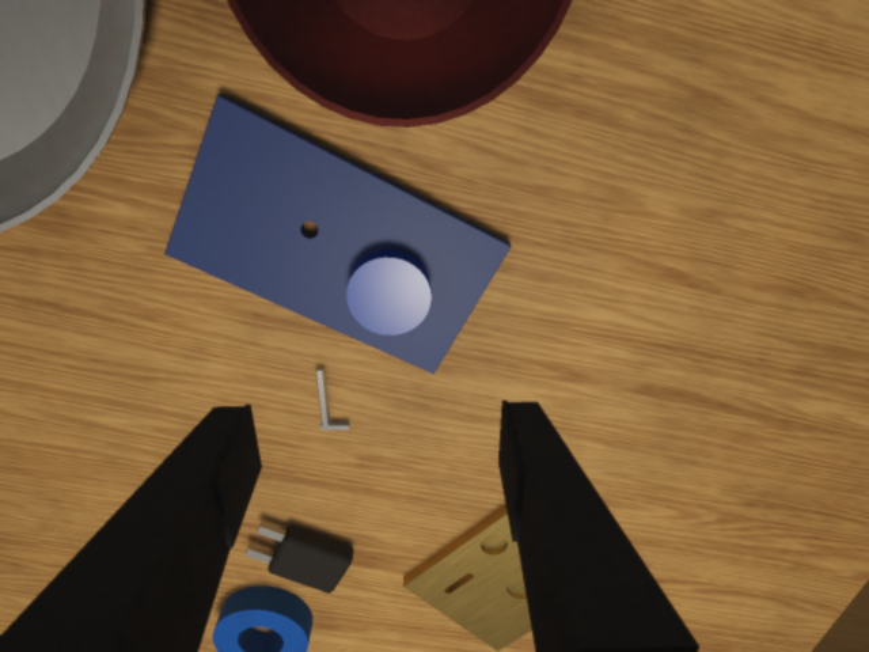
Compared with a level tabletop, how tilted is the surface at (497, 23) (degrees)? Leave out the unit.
47
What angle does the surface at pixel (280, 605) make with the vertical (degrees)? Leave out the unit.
0
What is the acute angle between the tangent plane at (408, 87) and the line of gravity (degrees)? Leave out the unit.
36
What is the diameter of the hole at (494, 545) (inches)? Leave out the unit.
0.7
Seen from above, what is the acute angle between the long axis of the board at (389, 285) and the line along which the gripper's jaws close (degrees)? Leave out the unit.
28
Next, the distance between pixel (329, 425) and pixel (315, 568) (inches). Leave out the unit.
4.2
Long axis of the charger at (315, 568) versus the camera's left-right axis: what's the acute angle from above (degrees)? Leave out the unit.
28
